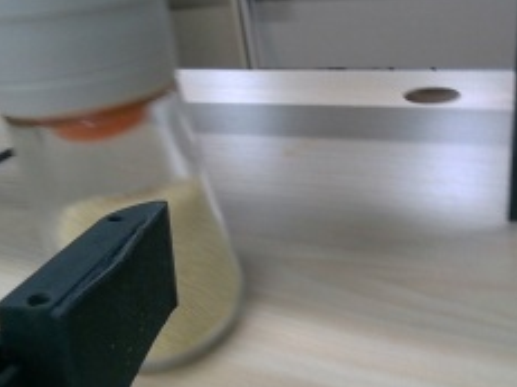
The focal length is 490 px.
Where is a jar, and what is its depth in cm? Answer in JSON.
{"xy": [61, 21], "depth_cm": 11.6}
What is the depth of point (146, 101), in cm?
13.4
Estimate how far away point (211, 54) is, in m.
1.55
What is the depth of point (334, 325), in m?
0.17
